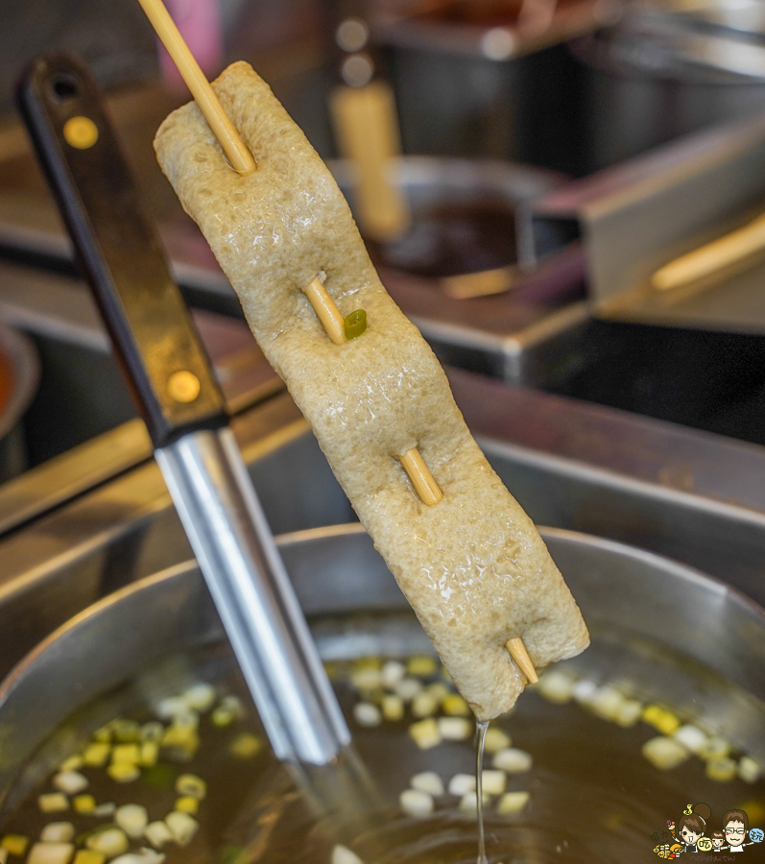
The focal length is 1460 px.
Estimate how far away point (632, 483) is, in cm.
43.5
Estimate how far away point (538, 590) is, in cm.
34.8
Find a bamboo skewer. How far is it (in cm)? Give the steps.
Pixel: (316, 288)
Edge pixels: (148, 0), (537, 677)
Apparent span = sqrt((537 - 148)^2 + (677 - 0)^2) = 781 px
True span ≈ 18.1 cm
Depth = focal length * true span / apparent span = 1460 * 18.1 / 781 = 33.8 cm
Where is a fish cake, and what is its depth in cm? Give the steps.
Pixel: (370, 398)
Edge pixels: (217, 82), (524, 682)
Apparent span = sqrt((524 - 217)^2 + (682 - 82)^2) = 674 px
True span ≈ 15.9 cm
Depth = focal length * true span / apparent span = 1460 * 15.9 / 674 = 34.4 cm
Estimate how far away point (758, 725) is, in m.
0.385
